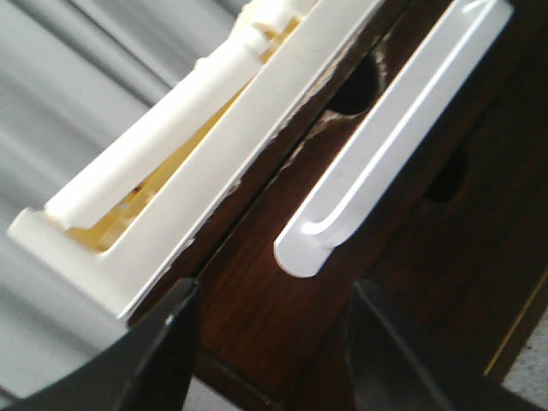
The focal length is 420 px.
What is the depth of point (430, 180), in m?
0.25
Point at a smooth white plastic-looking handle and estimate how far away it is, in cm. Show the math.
Pixel: (395, 128)
Opposite edges: (367, 115), (413, 149)
Apparent size = sqrt((413 - 367)^2 + (149 - 115)^2) = 57 px
True size ≈ 3.0 cm
Depth = focal length * true size / apparent size = 420 * 3.0 / 57 = 22.1 cm
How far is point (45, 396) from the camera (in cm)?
6.2
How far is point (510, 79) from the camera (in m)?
0.26
